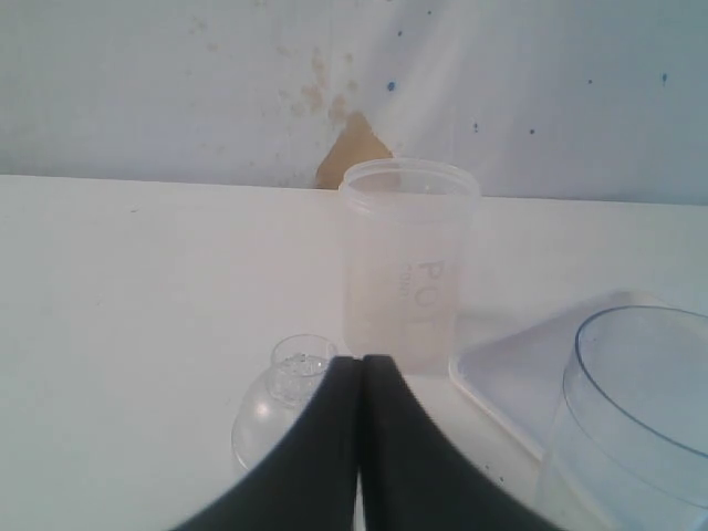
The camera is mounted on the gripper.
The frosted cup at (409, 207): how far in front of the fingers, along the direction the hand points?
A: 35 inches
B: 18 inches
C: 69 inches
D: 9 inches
D
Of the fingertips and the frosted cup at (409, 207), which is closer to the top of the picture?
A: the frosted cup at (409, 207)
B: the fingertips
A
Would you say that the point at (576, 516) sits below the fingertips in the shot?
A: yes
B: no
A
